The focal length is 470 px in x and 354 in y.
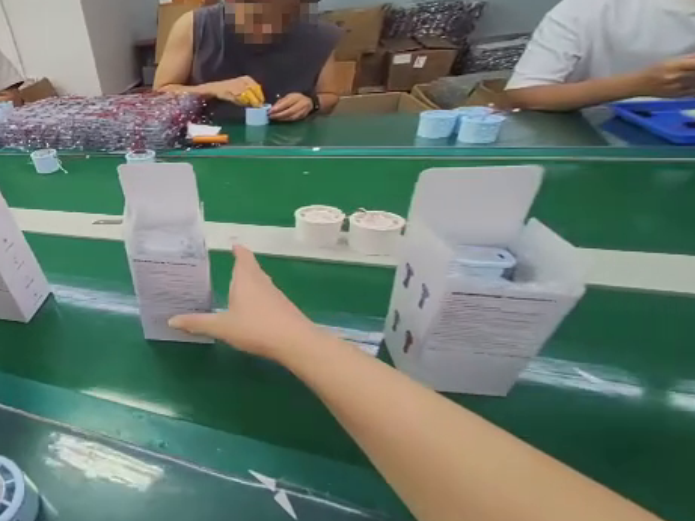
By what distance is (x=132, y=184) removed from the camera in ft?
1.32

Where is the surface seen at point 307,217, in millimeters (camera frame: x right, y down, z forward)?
(-42, -70, 665)

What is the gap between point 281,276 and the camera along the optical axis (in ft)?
2.58

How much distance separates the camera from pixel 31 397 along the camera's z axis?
41.6cm

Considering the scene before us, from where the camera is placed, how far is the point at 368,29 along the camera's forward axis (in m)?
2.99

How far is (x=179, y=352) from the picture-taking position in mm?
527

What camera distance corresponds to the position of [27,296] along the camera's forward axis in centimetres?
48.0

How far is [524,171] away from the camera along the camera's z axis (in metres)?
0.43

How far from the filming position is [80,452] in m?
0.38

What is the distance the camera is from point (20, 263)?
17.92 inches
